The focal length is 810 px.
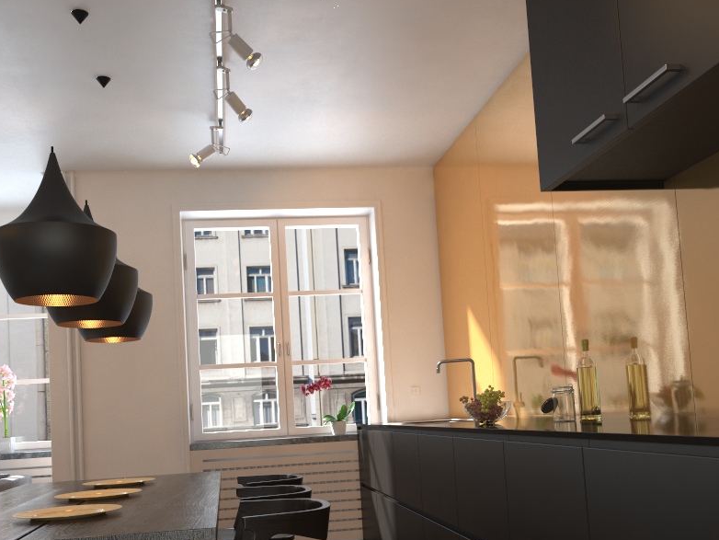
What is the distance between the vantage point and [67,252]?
103 inches

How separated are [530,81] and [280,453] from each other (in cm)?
303

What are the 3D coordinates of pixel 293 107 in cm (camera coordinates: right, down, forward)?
(-39, -96, 492)

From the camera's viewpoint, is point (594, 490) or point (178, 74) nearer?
point (594, 490)

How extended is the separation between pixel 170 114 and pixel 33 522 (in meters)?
2.93

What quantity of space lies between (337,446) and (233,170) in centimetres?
215

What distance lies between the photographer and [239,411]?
55.1m

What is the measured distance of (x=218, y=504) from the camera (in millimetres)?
2799

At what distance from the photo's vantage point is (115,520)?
2482 mm

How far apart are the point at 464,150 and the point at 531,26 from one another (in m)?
2.42

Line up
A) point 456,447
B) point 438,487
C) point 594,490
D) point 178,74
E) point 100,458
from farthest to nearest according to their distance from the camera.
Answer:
point 100,458 → point 178,74 → point 438,487 → point 456,447 → point 594,490

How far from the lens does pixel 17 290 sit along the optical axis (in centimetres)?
264

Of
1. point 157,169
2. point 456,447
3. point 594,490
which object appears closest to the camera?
point 594,490

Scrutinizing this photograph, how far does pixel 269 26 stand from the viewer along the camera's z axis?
12.8 ft

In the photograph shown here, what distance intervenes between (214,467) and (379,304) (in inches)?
66.3

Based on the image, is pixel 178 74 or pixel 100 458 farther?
pixel 100 458

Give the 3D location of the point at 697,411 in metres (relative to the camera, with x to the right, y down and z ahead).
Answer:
(1.19, 0.50, 2.85)

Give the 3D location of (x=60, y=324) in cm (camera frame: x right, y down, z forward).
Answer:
(-129, 23, 346)

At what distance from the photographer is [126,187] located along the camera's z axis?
5.89m

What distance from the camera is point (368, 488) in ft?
18.0

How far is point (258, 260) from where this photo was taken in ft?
189

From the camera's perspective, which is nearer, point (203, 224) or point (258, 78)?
point (258, 78)

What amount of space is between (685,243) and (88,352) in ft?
13.6
